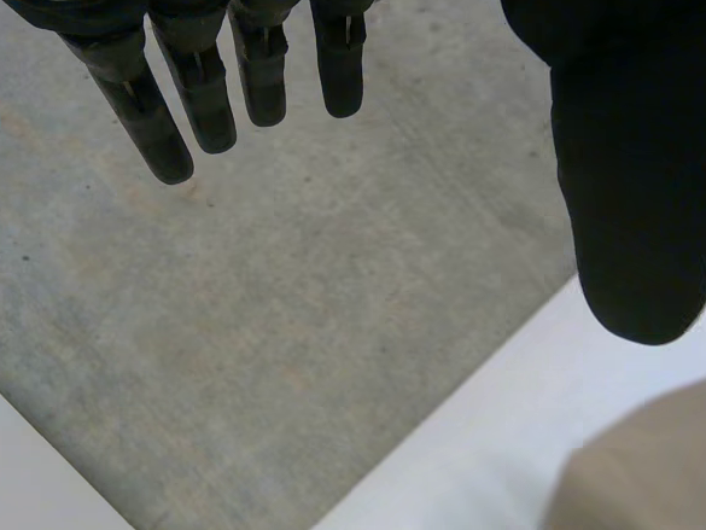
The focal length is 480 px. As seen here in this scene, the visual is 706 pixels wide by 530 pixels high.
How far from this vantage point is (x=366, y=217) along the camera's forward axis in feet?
1.929

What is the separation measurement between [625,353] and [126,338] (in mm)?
528

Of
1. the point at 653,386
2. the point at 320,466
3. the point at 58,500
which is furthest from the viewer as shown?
the point at 320,466

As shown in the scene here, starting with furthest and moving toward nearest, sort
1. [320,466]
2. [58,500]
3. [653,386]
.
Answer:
[320,466]
[58,500]
[653,386]

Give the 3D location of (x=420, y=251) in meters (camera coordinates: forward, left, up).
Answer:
(0.593, -0.084, 0.016)

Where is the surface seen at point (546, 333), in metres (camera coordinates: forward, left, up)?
(0.535, -0.219, -0.078)

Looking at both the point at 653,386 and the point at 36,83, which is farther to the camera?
the point at 36,83

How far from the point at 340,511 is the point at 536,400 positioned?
0.272 meters

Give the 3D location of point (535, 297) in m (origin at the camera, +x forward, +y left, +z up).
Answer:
(0.605, -0.234, -0.042)

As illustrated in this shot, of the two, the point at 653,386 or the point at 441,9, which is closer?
the point at 653,386

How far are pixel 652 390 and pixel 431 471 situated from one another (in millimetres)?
225

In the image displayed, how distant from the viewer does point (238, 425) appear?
22.42 inches

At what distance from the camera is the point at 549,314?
1.872 ft

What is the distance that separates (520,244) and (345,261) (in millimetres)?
225

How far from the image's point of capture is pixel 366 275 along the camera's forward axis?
58.7cm

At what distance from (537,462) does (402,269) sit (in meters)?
0.283

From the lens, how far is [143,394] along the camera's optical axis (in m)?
0.561

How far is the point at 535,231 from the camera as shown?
0.608m

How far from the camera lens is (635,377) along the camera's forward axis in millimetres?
366

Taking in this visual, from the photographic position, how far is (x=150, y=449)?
0.560 m

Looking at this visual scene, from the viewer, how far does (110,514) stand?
1.730 ft

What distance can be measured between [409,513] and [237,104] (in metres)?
0.489

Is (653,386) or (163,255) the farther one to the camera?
(163,255)
